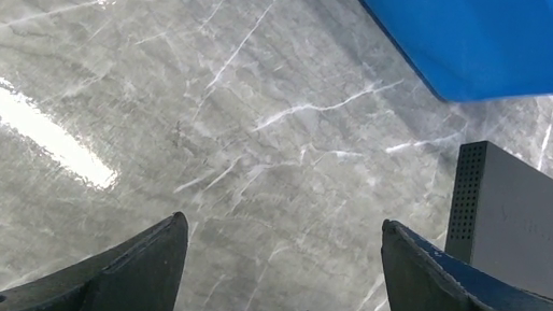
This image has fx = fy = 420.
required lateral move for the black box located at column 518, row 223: right
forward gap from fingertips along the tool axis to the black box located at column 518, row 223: 10 centimeters
